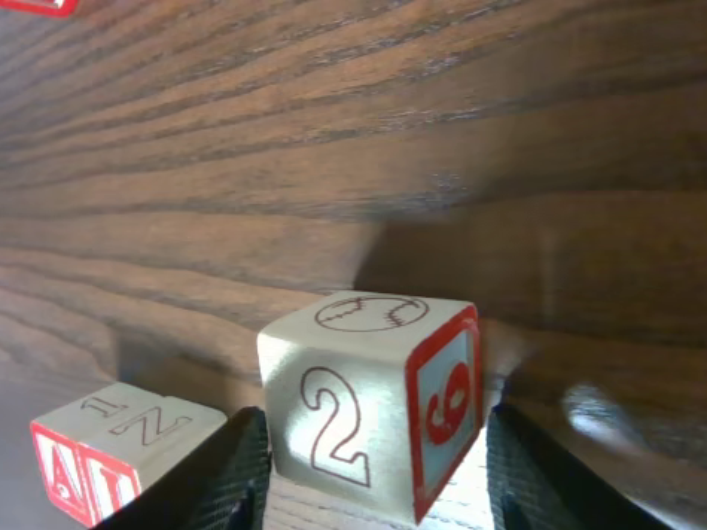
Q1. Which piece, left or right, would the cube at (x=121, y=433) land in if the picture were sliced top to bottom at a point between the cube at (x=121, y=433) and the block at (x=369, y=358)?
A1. Left.

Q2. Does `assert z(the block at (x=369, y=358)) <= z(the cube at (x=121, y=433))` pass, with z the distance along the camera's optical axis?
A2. Yes.

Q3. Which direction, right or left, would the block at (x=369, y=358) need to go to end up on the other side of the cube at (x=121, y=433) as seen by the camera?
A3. Left.

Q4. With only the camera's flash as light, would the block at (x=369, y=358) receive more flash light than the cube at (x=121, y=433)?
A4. Yes.

